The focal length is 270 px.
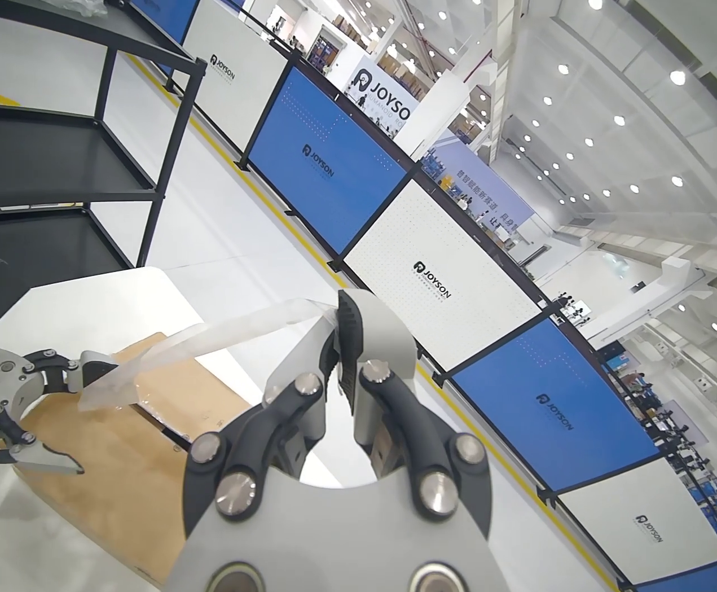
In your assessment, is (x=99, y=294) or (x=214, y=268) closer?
(x=99, y=294)

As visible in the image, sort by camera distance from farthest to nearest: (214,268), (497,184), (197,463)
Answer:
(497,184) → (214,268) → (197,463)

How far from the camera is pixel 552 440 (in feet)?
7.254

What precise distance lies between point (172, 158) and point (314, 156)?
178.8cm

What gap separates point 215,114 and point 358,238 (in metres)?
1.867

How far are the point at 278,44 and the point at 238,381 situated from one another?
9.086 ft

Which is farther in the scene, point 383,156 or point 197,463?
point 383,156

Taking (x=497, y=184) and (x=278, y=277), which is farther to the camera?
(x=497, y=184)

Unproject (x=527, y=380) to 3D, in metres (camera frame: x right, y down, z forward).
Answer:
(1.344, 0.704, 2.196)

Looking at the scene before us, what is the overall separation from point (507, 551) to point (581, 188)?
661.2cm

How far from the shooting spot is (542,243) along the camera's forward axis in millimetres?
5304

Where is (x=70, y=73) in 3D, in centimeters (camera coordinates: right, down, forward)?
(-233.4, -181.4, 189.4)

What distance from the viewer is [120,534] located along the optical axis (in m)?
0.271

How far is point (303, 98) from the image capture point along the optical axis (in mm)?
2180

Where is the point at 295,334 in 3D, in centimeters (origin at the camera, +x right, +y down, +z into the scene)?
(-38.6, 25.6, 161.2)

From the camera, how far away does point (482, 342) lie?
7.296 ft

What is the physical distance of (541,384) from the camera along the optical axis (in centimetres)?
215.8

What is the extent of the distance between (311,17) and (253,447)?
627.2 centimetres

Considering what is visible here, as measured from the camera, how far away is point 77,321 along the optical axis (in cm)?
50.2

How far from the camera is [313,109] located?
2181 millimetres

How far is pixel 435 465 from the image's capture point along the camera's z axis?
6.2 cm

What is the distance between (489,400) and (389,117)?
172.76 inches

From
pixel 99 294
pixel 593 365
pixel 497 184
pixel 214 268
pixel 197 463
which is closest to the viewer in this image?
pixel 197 463
